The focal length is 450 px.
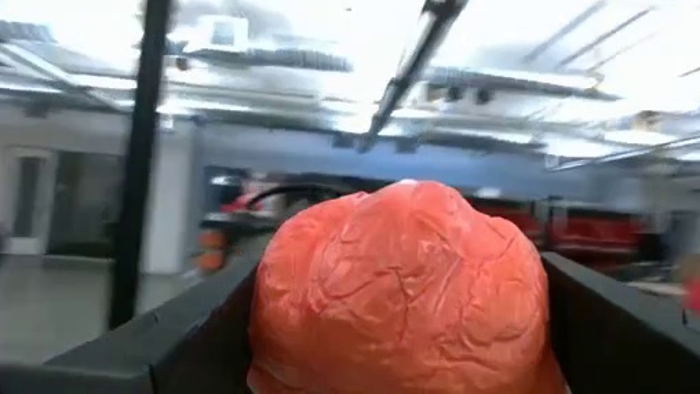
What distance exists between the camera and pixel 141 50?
0.628 m

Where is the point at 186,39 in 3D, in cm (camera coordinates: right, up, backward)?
(-143.0, 138.0, -388.9)

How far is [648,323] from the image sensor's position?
6.9 cm

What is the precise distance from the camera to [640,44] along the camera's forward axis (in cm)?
358.2

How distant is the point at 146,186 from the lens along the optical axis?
631mm

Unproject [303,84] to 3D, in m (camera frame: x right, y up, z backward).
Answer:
(-0.474, 1.150, -4.568)

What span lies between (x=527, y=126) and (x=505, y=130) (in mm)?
253

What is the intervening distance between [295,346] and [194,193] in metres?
5.386

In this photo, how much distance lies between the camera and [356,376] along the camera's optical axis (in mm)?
73

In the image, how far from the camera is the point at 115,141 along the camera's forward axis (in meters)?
4.902

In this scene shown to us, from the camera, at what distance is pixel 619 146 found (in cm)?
488.3

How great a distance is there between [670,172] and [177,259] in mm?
5661

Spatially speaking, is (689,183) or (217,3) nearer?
(217,3)

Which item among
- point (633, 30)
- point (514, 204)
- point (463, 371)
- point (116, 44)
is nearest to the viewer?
point (463, 371)

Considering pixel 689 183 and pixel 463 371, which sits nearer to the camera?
pixel 463 371

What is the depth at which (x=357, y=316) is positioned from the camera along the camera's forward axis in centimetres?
7.2

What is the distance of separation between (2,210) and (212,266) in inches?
139.99

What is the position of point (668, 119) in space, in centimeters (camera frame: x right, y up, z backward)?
(328.2, 80.1, -452.0)

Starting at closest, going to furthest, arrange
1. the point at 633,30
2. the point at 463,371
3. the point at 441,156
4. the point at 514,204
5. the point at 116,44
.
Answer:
the point at 463,371
the point at 633,30
the point at 116,44
the point at 514,204
the point at 441,156

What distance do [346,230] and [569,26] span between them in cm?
400.7

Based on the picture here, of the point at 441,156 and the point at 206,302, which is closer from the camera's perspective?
the point at 206,302

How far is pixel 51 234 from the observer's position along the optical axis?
4.828 m

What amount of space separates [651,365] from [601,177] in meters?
5.712
